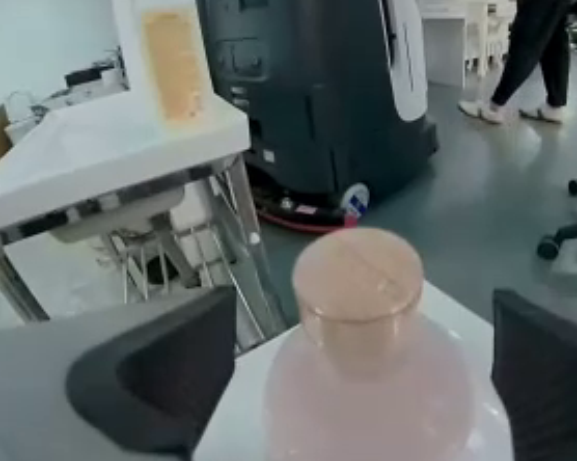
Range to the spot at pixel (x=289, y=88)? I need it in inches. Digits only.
29.9
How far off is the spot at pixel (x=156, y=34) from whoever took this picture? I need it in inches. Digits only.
15.2
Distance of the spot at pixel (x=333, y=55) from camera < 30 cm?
No
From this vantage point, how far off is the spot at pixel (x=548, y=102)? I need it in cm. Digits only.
129.0
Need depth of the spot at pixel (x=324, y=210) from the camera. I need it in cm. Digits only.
92.1
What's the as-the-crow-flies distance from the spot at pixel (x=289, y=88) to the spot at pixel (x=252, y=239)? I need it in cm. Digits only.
41.5
